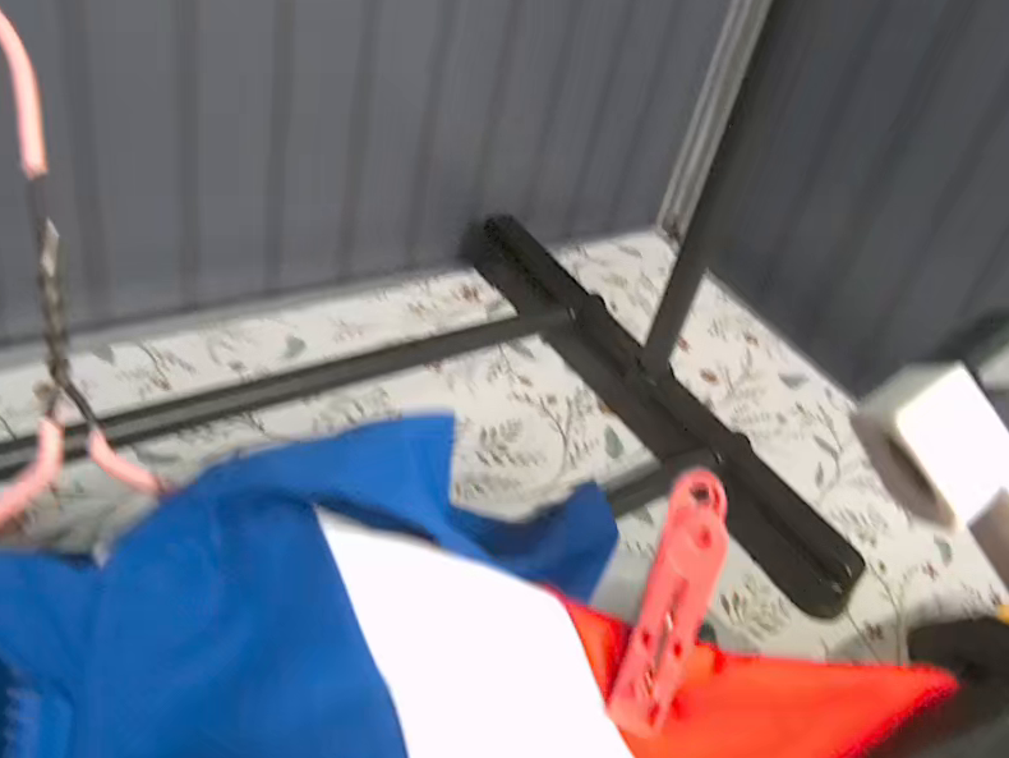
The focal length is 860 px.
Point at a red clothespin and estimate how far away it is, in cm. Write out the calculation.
Pixel: (687, 566)
Endpoints: (633, 732), (713, 476)
Size in the image = sqrt((713 - 633)**2 + (732 - 476)**2) = 268 px
Physical size ~ 5.8 cm
Depth = focal length * physical size / size in the image = 860 * 5.8 / 268 = 18.6 cm
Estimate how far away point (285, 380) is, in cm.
50.7
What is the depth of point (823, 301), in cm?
80.3
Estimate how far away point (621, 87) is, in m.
0.735
